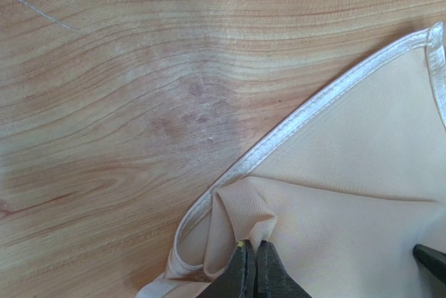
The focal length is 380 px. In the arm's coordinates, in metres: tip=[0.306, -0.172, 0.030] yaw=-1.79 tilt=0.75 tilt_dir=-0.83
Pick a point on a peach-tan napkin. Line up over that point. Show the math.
Peach-tan napkin: pixel (370, 165)
Where the gripper would land: (233, 232)
Gap right in the image: about 0.078 m
Gap up in the image: about 0.024 m
Image right, in the arm's axes = (cos(yaw), sin(yaw)) = (cos(-1.79), sin(-1.79)) = (-0.217, -0.976)
Image up, in the arm's axes = (-sin(yaw), cos(yaw)) = (0.976, -0.217)
Move = gap right * image right + gap up * image up = 0.078 * (-0.217, -0.976) + 0.024 * (0.976, -0.217) = (0.006, -0.081) m
Target = tip + move = (0.306, -0.172) + (0.006, -0.081) = (0.312, -0.253) m
Length of the move = sqrt(0.006^2 + (-0.081)^2) = 0.081 m
Lined up already (within 0.02 m)? 0.081 >= 0.02, so no
